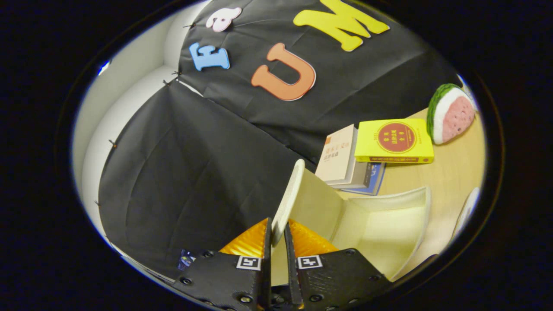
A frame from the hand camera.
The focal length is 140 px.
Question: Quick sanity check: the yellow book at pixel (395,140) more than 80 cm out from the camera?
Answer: no

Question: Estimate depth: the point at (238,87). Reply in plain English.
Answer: Looking through the camera, the point at (238,87) is about 76.8 cm away.

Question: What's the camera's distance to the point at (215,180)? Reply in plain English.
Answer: The image puts the point at (215,180) at a depth of 79.6 cm.

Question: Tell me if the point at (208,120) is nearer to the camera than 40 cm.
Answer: no

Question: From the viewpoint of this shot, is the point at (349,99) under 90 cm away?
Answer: yes

